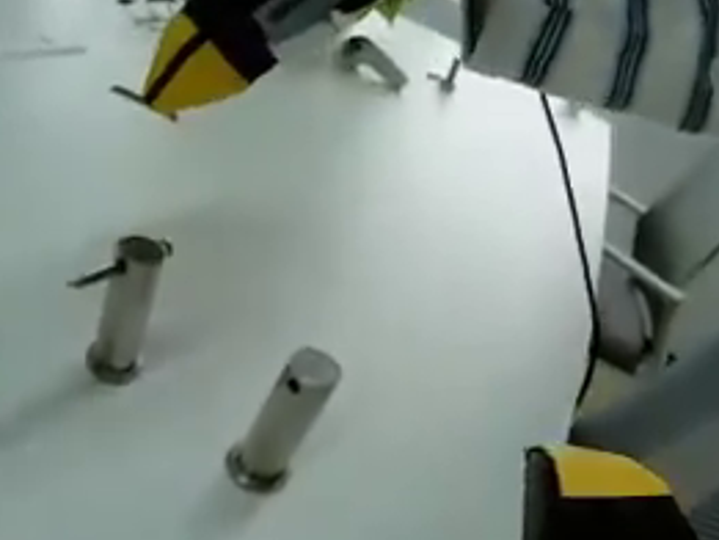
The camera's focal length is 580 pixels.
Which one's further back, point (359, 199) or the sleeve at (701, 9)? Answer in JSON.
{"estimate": "point (359, 199)"}
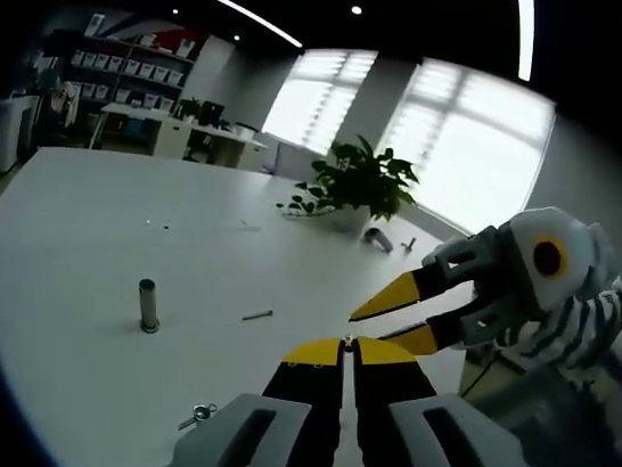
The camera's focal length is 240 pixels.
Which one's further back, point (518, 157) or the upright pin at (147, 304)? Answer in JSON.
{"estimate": "point (518, 157)"}
